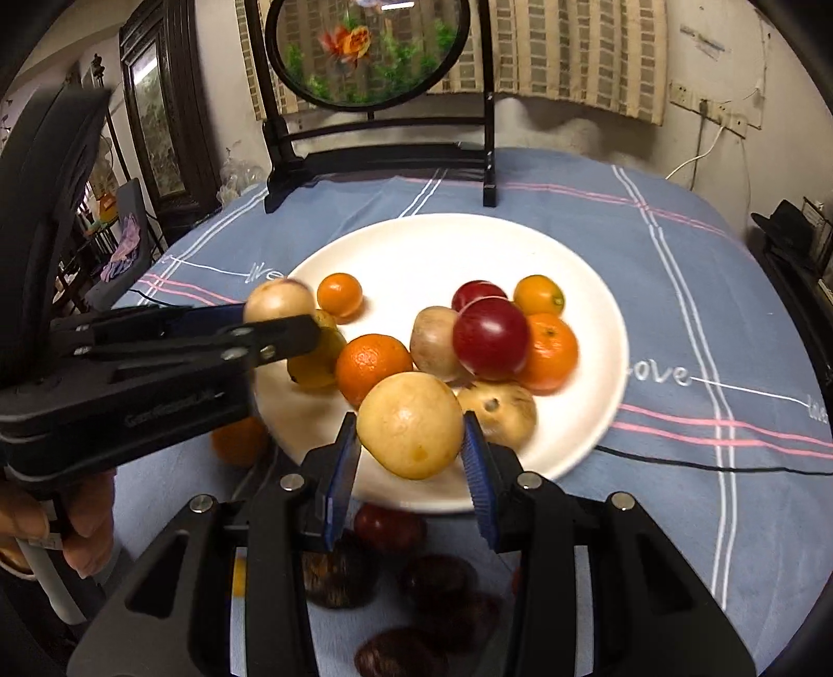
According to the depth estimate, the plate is 27.9 cm from the camera.
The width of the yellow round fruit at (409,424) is 3.7 cm.
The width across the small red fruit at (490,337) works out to 3.8 cm.
